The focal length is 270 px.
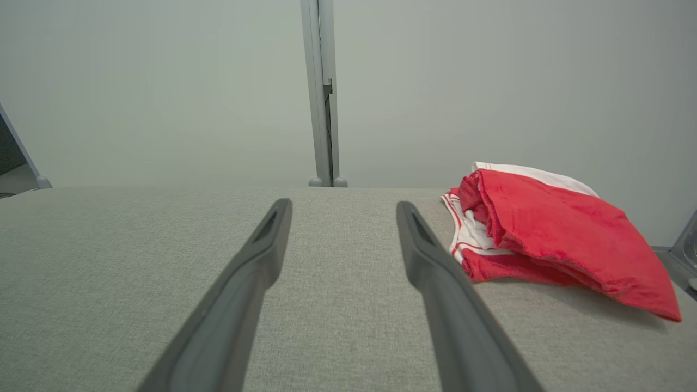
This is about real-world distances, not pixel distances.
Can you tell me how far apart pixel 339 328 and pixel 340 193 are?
0.798 feet

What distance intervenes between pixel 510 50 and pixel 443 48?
0.460 feet

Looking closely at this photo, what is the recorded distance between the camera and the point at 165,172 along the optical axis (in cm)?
80.2

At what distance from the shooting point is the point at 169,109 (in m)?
0.70

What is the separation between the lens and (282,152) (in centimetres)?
72.4

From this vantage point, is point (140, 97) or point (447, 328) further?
point (140, 97)

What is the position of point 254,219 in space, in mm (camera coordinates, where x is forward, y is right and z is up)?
(354, -123, -36)

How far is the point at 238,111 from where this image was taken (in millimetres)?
683

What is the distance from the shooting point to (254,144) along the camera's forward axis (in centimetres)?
72.2

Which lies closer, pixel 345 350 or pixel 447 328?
pixel 447 328

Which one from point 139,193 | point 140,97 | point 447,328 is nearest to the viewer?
point 447,328

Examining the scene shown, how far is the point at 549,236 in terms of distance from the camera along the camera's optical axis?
23.8 centimetres

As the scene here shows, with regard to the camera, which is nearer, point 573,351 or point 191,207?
point 573,351

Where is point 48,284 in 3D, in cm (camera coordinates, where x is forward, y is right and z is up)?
(25.8, -30.7, -9.5)

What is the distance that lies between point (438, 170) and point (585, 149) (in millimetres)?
350

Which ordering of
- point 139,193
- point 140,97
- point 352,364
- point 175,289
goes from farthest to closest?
point 140,97 → point 139,193 → point 175,289 → point 352,364

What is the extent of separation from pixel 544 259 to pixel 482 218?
0.08m

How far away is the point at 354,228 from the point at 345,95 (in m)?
0.41

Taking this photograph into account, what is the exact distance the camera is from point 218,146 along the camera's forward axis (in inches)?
29.07

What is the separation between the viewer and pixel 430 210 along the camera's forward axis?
37.0cm

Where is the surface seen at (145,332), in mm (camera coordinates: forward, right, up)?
(212, -164, -115)

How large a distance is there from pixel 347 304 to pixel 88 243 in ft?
1.09

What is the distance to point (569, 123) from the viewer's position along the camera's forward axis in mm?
611
